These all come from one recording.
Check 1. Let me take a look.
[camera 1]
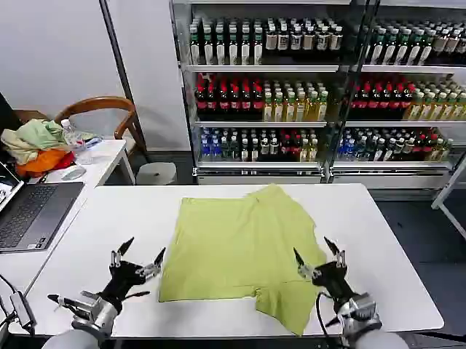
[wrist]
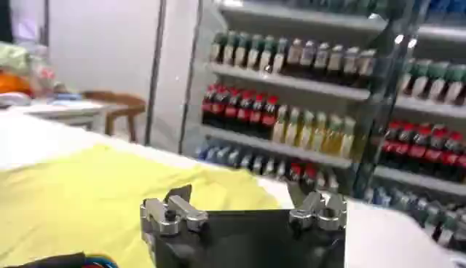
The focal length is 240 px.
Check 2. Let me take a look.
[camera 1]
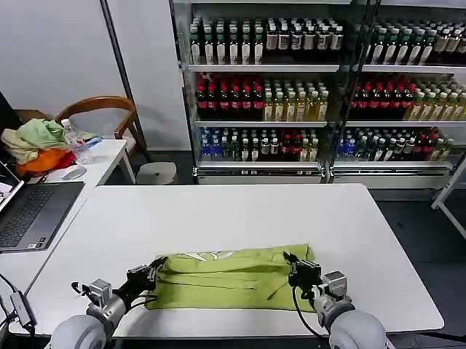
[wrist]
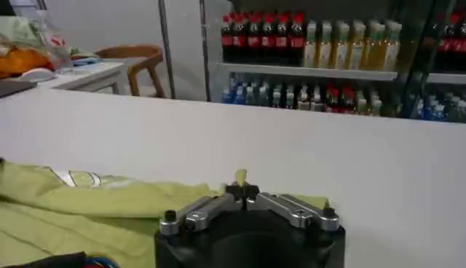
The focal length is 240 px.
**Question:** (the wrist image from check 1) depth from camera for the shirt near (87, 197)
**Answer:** 37.1 cm

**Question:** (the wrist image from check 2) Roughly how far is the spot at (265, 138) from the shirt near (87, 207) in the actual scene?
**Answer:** 31.0 cm

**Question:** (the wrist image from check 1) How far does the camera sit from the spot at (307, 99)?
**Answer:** 130.9 cm

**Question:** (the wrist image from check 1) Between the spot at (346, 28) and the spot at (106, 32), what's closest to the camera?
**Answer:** The spot at (346, 28)

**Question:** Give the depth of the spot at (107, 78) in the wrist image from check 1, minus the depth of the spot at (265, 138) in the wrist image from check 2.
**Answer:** 188.7 cm

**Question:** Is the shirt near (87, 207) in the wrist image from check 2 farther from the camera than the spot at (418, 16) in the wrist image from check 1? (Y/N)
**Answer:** N

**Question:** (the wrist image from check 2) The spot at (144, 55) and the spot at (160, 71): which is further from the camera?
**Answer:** The spot at (160, 71)

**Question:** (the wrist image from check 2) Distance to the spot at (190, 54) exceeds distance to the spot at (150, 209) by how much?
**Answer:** 166.7 cm

